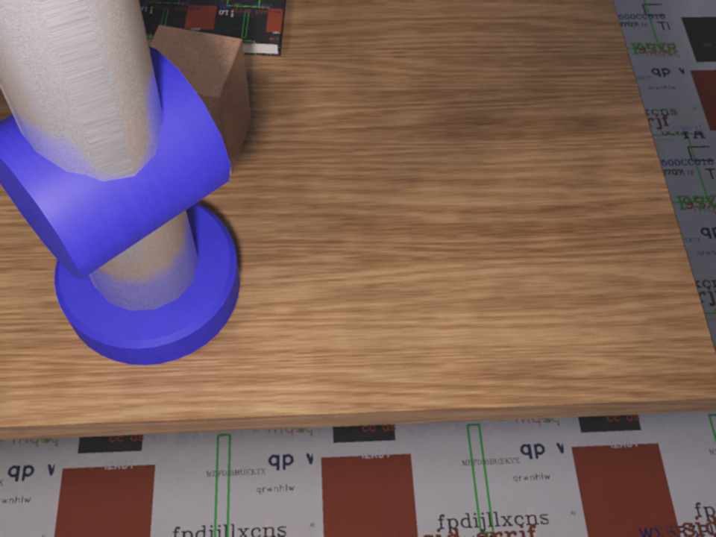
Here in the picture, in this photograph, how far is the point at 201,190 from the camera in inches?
19.32

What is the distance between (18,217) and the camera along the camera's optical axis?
0.65 metres

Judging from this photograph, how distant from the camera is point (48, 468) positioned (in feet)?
3.86

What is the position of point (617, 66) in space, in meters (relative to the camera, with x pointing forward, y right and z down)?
(0.746, 0.229, -0.178)

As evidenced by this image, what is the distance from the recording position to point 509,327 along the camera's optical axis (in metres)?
0.61

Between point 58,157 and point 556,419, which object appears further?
point 556,419

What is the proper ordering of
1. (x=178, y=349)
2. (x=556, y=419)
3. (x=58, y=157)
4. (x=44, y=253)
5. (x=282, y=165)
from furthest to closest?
(x=556, y=419) → (x=282, y=165) → (x=44, y=253) → (x=178, y=349) → (x=58, y=157)

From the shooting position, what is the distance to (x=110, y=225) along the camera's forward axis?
45.4cm

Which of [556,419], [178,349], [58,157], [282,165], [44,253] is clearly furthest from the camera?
[556,419]

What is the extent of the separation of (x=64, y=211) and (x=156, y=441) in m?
0.82

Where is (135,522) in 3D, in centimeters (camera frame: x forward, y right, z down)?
(114.3, -30.1, 34.3)

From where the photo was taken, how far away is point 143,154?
1.463 feet

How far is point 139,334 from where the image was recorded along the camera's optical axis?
1.844 ft

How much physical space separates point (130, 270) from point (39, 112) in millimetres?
151

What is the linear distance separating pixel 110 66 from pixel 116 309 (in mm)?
231

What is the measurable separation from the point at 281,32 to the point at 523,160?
0.788ft

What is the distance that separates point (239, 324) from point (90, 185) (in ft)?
0.64

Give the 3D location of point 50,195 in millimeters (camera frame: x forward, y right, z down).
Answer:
(430, -156, -37)

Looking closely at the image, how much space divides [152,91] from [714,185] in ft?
4.14

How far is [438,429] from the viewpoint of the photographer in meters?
1.22

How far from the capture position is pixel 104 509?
1.15 meters

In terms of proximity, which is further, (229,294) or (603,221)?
(603,221)

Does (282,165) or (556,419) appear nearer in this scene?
(282,165)
